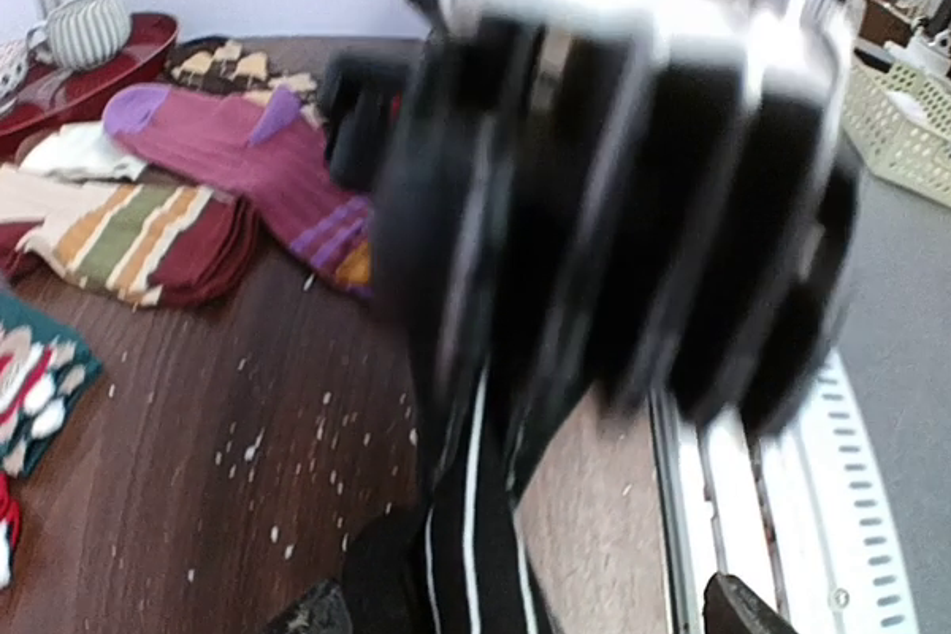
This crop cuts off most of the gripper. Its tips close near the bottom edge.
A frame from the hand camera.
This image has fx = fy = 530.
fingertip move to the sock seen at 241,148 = 7.7 inches left, then 2.7 inches up, then 10.7 inches forward
